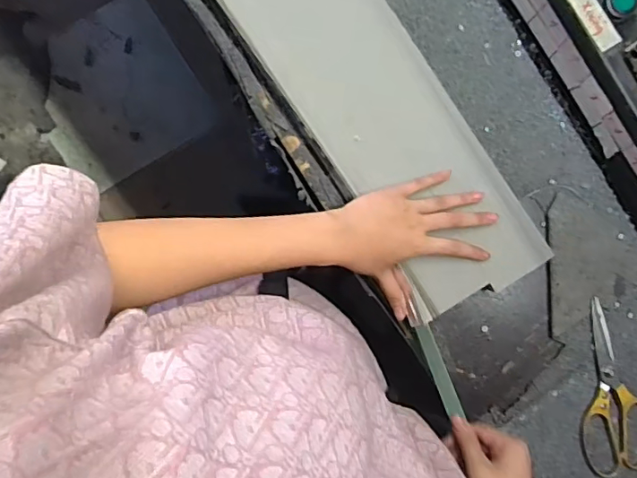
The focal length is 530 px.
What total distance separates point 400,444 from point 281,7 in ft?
1.38

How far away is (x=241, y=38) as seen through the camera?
1.814 feet

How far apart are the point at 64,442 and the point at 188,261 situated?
0.25m

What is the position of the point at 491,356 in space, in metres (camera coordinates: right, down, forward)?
(0.194, 0.131, 0.581)

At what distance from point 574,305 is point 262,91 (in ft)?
1.36

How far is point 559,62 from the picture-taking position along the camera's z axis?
1.786 feet

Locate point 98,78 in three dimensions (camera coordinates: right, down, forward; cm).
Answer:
(-58.9, -43.4, 148.9)

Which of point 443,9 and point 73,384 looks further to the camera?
point 443,9

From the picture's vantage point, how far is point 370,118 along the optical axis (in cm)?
54.1

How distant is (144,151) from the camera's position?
1.53m

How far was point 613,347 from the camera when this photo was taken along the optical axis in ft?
1.92

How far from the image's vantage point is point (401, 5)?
22.07 inches

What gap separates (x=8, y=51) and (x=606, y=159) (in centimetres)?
149.4

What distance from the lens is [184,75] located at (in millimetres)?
1506

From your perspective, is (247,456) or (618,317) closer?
(247,456)

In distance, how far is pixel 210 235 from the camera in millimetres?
448

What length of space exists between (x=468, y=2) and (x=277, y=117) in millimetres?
240

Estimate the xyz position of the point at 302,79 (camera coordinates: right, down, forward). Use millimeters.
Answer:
(-14, -159, 533)

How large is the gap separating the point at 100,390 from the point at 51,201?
0.420ft

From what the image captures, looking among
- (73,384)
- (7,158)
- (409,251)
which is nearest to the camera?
(73,384)

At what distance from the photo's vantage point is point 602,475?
22.87 inches

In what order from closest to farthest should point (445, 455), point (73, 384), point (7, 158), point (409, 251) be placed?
point (73, 384)
point (445, 455)
point (409, 251)
point (7, 158)

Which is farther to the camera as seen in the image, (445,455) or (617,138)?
(617,138)
